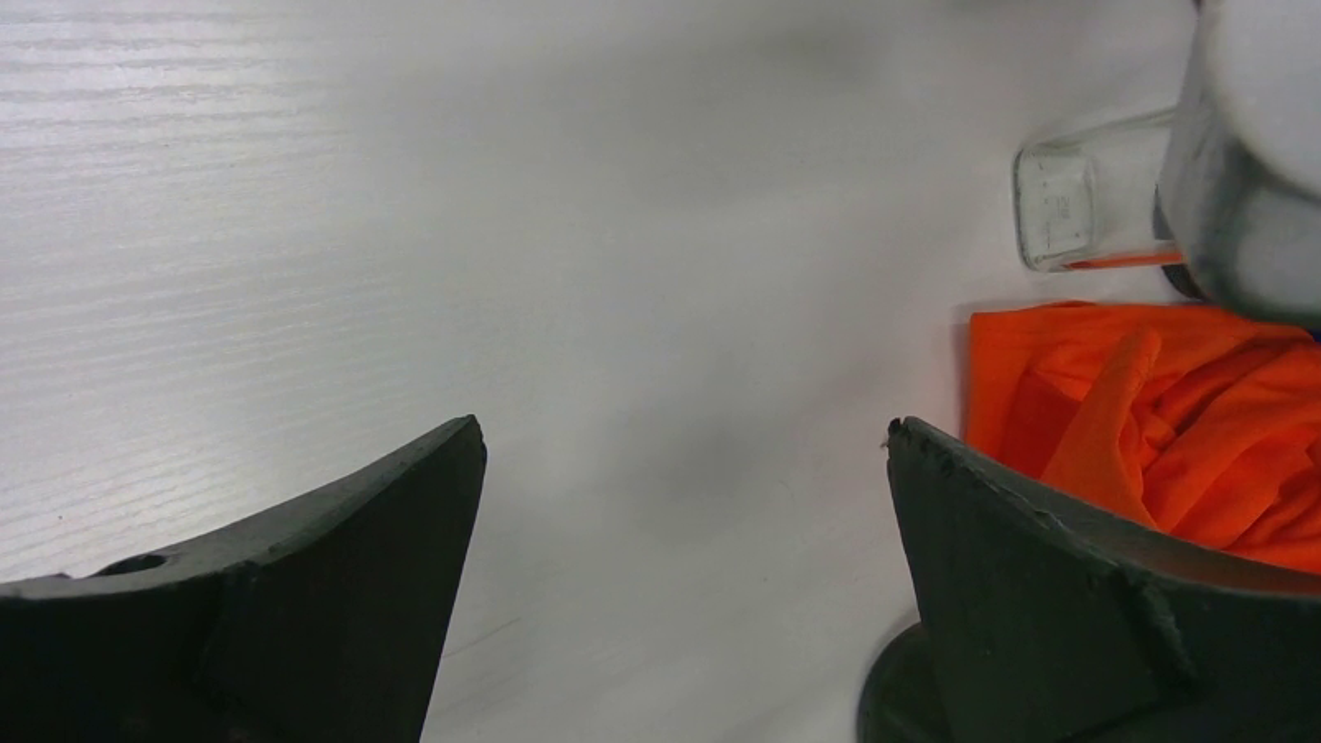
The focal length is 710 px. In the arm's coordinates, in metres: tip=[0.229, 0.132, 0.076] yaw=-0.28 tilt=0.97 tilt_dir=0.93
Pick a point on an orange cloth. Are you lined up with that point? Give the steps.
Orange cloth: at (1180, 413)
Where the gripper would land if lowered straight down: (577, 407)
Offset right in the picture ≈ 0.258 m
Offset up in the picture ≈ -0.009 m
Picture right, in the arm's axes = (cos(yaw), sin(yaw)) = (cos(-0.28), sin(-0.28)) = (0.961, -0.276)
Picture up, in the arm's axes = (-sin(yaw), cos(yaw)) = (0.276, 0.961)
Move = offset right × picture right + offset up × picture up = 0.258 × (0.961, -0.276) + (-0.009) × (0.276, 0.961) = (0.245, -0.080) m
New position = tip + move = (0.229, 0.132) + (0.245, -0.080) = (0.474, 0.052) m
Length of the move = √(0.245² + (-0.080)²) = 0.258 m
Lined up (within 0.02 m)? 0.258 ≥ 0.02, so no
